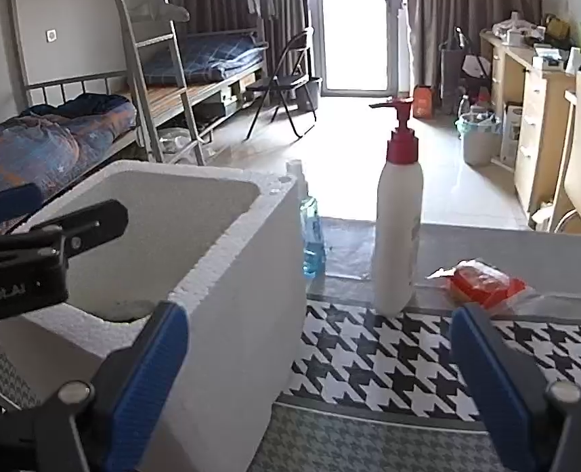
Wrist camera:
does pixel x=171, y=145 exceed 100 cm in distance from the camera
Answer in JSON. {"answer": true}
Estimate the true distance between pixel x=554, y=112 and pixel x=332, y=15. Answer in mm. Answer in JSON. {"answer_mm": 2631}
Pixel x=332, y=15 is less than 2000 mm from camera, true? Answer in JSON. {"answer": false}
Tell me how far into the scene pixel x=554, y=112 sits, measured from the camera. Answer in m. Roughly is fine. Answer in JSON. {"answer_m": 1.39}
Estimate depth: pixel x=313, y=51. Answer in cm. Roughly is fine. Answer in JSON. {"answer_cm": 353}
